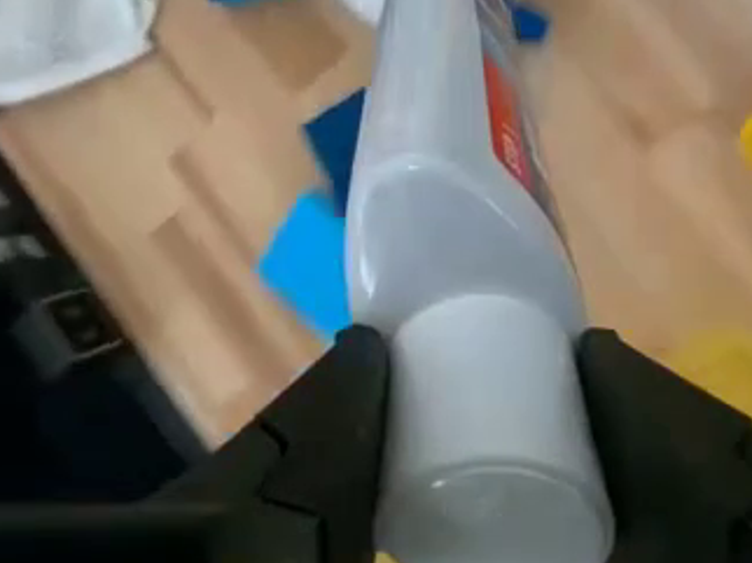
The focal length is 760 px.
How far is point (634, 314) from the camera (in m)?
0.397
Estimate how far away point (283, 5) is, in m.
0.437
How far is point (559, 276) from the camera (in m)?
0.103
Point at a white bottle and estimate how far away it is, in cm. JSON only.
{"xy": [451, 251], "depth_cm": 10.3}
